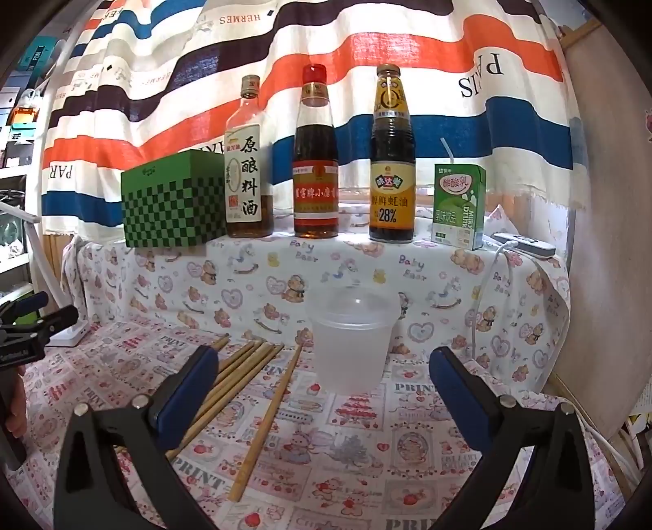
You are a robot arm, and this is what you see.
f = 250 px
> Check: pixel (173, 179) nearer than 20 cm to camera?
no
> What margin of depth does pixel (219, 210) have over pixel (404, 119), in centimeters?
approx. 9.1 cm
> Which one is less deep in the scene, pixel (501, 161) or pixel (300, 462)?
pixel (300, 462)
